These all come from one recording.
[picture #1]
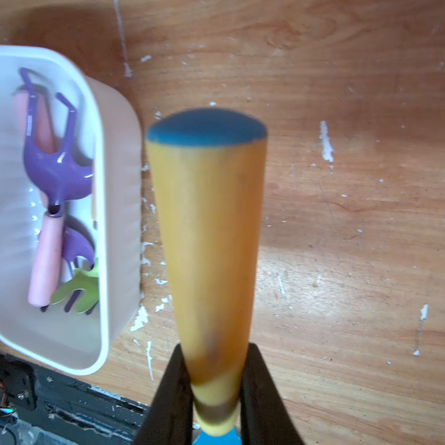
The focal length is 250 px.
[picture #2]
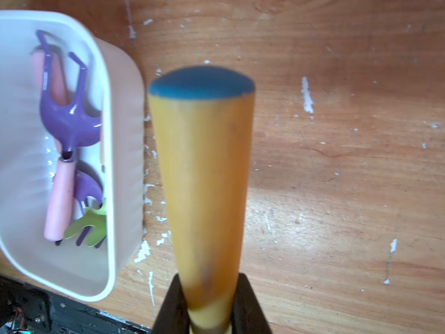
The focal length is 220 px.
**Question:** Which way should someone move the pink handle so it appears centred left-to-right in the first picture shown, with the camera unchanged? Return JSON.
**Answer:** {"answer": "right"}

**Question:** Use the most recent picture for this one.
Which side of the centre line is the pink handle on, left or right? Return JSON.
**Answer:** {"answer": "left"}

